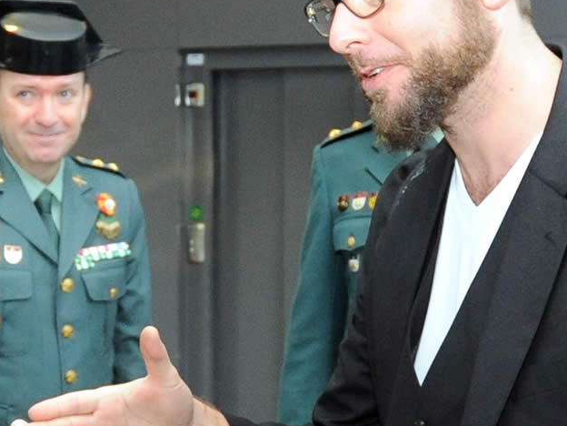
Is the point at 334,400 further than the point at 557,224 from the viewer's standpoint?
Yes

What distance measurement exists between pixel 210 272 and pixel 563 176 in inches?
204

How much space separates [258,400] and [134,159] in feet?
4.67

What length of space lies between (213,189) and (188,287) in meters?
0.53

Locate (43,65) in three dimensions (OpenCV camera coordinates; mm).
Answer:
(-611, -378, 3200)

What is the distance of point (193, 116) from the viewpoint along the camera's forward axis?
6666 millimetres

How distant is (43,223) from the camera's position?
3228mm

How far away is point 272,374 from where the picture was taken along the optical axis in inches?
268

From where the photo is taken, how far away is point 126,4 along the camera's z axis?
6.57m

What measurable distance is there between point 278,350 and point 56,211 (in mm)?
3561

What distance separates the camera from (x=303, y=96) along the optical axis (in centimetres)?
662

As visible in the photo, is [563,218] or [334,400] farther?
[334,400]

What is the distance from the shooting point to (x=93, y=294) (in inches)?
127

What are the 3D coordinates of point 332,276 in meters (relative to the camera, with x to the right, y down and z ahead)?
(0.11, 0.15, 3.14)

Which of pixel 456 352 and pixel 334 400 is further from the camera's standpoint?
pixel 334 400

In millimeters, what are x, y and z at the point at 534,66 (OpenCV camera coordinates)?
(326, -194, 1762)

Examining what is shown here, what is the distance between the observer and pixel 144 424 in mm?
1866

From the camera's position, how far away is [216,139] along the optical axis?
677cm

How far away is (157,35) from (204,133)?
1.86 ft

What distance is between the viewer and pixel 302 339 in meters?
3.10

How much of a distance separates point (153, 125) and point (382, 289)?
4.78 m
